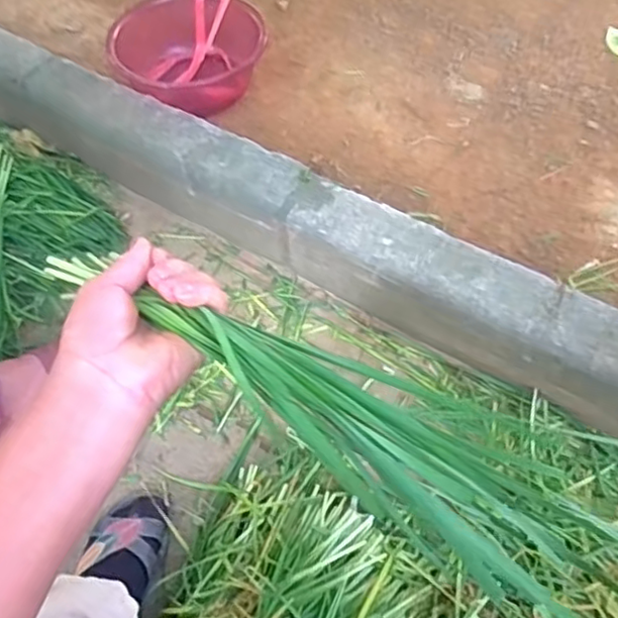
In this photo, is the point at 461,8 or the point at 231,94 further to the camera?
the point at 461,8

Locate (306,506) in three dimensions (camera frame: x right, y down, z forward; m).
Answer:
(-0.003, 0.233, 0.776)

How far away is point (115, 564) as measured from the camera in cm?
72.1

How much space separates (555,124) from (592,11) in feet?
1.011

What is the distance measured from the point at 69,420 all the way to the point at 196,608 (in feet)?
1.553

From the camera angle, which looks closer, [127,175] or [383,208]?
[383,208]

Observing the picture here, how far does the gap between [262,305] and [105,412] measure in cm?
63.6

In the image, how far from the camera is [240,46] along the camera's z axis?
1.099 meters

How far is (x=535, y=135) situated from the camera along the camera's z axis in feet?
3.349

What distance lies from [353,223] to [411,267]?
9.7cm

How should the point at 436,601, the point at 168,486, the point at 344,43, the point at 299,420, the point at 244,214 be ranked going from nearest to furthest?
the point at 299,420 → the point at 436,601 → the point at 168,486 → the point at 244,214 → the point at 344,43

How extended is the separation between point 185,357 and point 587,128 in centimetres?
88.7

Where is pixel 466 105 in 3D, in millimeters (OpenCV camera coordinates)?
(252, -327, 1060)

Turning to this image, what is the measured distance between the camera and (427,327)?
0.876 m

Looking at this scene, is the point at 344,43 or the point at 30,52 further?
the point at 344,43

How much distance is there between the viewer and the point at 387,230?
2.790 feet

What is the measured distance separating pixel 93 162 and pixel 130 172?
90 mm

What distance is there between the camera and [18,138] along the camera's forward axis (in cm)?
108.1

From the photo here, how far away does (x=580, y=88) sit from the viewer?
1.075 meters

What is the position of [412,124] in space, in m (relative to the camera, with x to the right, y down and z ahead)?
(0.164, -0.293, 1.044)

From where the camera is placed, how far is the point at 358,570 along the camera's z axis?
28.30 inches

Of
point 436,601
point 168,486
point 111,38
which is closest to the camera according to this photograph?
point 436,601

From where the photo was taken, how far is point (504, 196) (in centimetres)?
96.4
